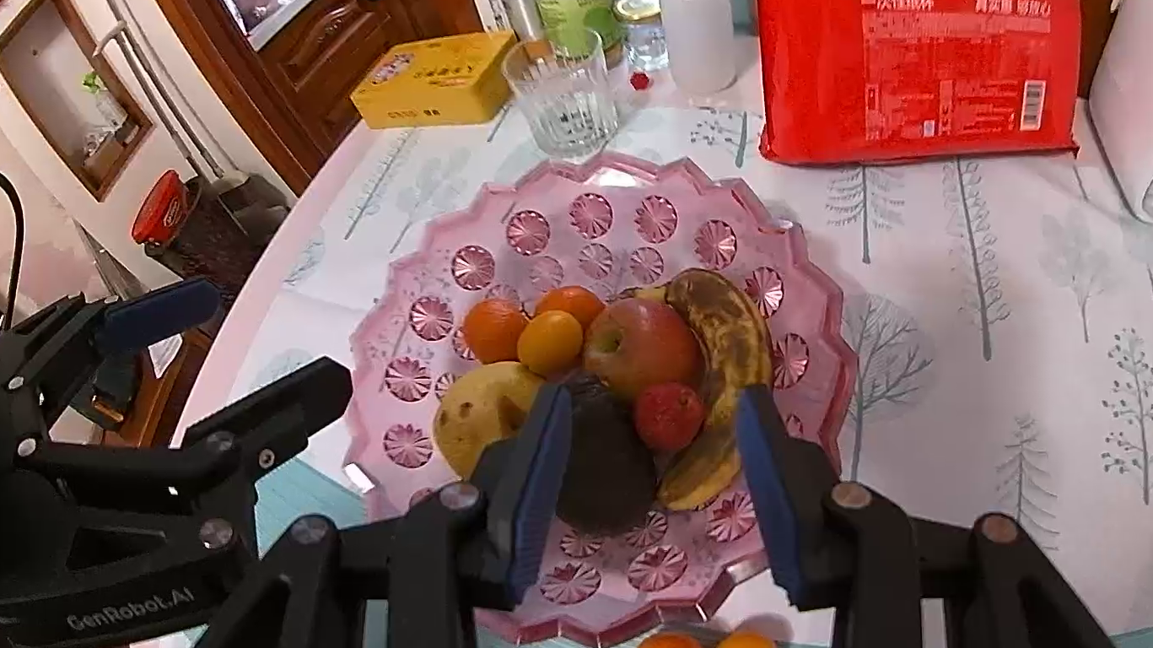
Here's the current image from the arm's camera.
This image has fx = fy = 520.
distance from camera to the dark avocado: 0.217 m
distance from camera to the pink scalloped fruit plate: 0.333 m
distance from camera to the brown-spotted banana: 0.254 m
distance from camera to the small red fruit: 0.223 m
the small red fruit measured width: 0.032 m
